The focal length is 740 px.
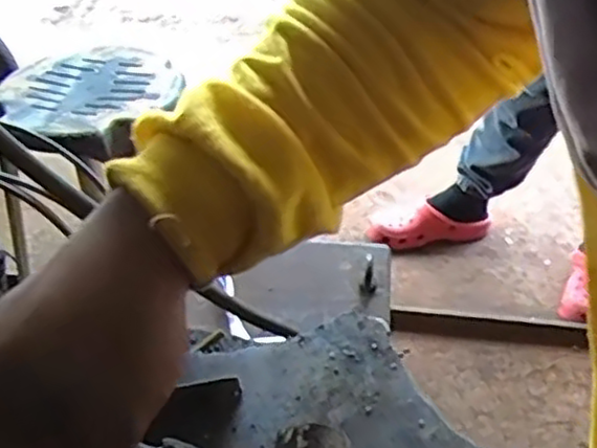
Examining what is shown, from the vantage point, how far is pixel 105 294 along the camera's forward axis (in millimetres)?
268

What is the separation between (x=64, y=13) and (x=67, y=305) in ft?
8.05

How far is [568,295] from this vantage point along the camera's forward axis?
1420 mm

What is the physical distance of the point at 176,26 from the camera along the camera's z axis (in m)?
2.48

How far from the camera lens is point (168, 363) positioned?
275 mm

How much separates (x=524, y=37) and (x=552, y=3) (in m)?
0.18

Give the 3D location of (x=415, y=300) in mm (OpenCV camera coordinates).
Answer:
(229, 151, 1455)

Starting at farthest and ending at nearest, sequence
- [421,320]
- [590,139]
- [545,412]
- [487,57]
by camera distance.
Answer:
[421,320], [545,412], [487,57], [590,139]

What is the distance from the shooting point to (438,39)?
0.32 m

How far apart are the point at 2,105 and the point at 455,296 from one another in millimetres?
905

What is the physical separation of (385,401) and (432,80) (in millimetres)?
164

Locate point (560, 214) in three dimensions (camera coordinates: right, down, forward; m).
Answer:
(0.576, -0.022, 1.639)

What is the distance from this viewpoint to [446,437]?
0.36 meters

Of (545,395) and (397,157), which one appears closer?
(397,157)

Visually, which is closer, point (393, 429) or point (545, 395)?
point (393, 429)

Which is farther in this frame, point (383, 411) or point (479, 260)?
point (479, 260)

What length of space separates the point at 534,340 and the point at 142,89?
83.5 cm

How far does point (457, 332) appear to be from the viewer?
1403 mm

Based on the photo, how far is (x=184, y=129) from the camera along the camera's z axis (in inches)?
10.84

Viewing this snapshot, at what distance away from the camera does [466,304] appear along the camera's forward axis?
1457 millimetres

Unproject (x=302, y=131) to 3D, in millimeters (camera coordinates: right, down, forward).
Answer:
(1, -37, 295)

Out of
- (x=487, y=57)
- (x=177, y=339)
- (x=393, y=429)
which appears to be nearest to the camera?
(x=177, y=339)

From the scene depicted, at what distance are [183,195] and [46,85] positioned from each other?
1072 millimetres
